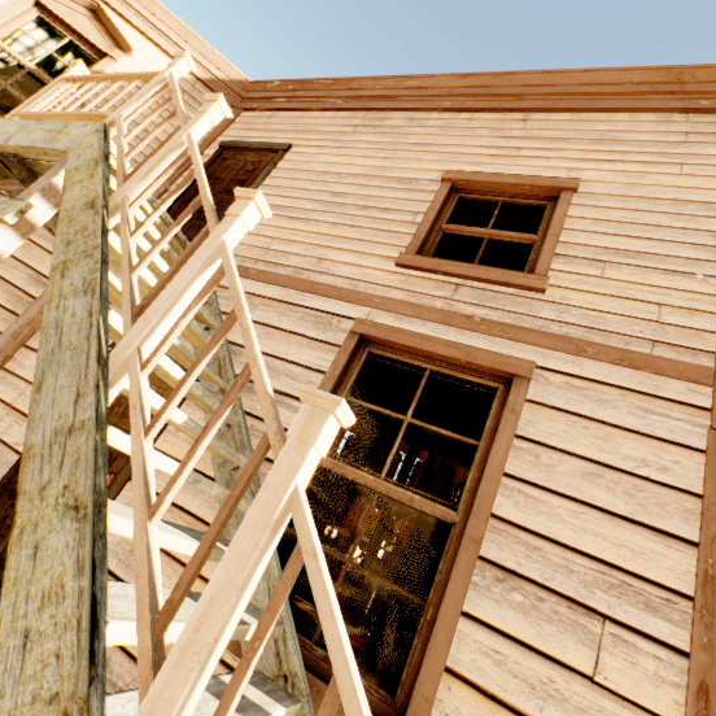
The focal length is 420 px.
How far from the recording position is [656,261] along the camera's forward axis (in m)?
3.16

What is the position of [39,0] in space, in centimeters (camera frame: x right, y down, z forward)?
(-422, -474, 527)

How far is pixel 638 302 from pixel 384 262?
6.67ft

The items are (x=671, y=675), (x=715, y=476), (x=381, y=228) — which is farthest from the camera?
(x=381, y=228)

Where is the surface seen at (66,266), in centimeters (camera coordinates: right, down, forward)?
(-149, -47, 210)

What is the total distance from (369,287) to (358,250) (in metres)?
0.50

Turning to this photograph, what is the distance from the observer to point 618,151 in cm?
388

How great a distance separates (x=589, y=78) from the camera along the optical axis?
14.2 feet

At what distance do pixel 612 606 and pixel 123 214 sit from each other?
11.2 feet

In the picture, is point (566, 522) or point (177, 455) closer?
point (566, 522)

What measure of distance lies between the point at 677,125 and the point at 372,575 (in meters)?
4.78

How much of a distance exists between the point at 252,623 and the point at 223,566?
1091 mm

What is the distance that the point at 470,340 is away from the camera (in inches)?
126

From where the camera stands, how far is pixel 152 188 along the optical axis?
2.52m

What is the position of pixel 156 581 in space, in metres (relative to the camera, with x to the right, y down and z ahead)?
(-0.60, 0.66, 1.26)

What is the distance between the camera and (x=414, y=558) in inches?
106

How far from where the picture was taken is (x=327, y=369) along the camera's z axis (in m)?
3.37

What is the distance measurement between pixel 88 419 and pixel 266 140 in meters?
5.21

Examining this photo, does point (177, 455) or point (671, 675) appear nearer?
point (671, 675)

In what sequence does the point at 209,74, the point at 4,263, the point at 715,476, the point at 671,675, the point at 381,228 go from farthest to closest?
the point at 209,74, the point at 4,263, the point at 381,228, the point at 715,476, the point at 671,675

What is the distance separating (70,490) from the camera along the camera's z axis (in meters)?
1.37

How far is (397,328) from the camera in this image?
3.37 metres
